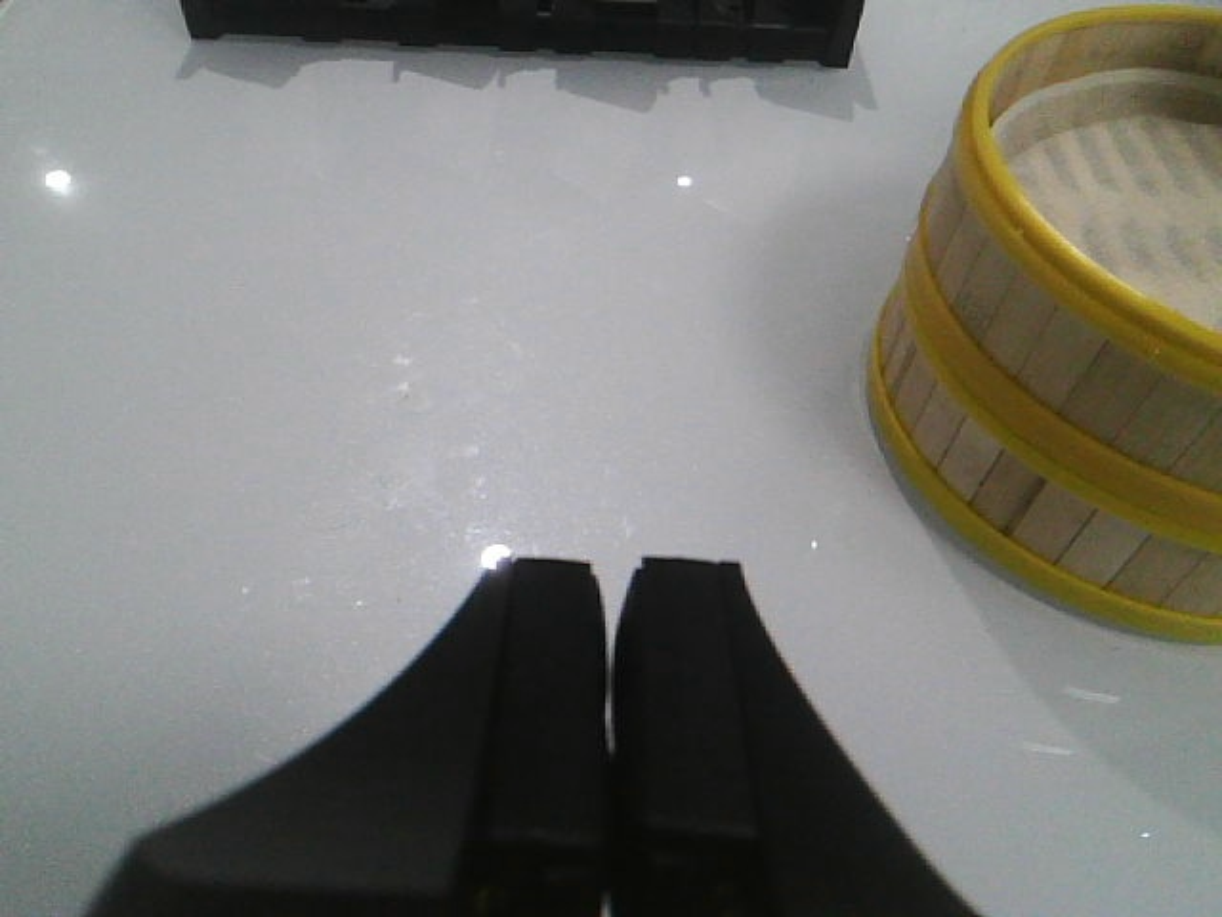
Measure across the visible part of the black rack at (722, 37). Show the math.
Actual size ≈ 40.0 cm
Opposite edges: (191, 33), (856, 33)
Size in pixels = 856 − 191 = 665 px
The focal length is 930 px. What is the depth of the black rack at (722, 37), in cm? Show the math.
Distance = focal length × actual size ÷ size in pixels = 930 × 40.0 ÷ 665 = 55.9 cm
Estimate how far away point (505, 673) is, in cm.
8.9
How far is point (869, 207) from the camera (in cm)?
50.2
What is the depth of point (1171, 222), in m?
0.35
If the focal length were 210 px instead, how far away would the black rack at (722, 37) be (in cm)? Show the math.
Distance = focal length × actual size ÷ size in pixels = 210 × 40.0 ÷ 665 = 12.6 cm
